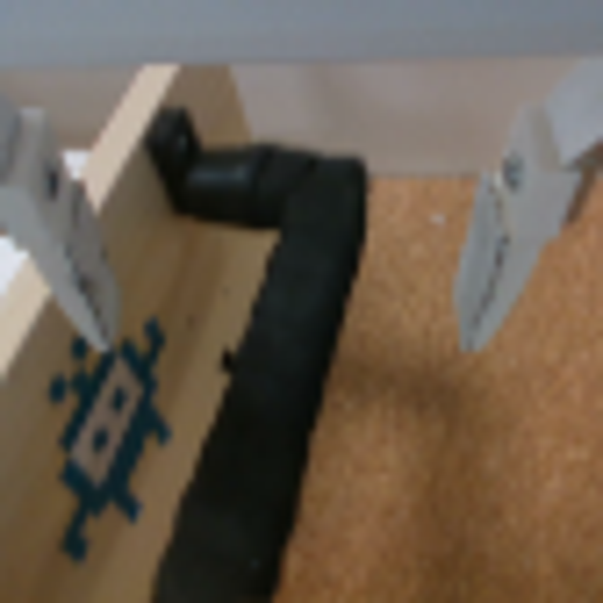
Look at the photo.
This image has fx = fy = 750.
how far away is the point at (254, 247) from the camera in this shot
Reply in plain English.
Estimated at 15.0 inches.
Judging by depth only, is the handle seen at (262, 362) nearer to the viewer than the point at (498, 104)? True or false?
True.
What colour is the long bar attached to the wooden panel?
Black
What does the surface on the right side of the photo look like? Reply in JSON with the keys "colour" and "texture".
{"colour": "orange-brown", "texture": "speckled, like cork"}
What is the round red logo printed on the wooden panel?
It's dark teal and blocky, not round and red.
